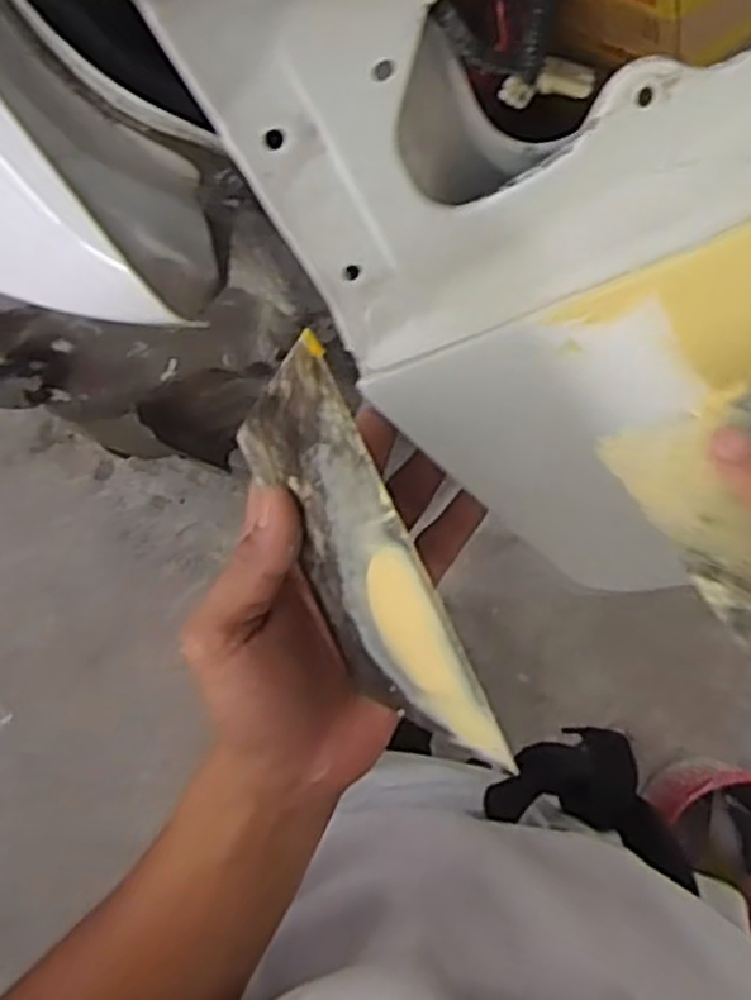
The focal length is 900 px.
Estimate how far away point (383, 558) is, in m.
0.304
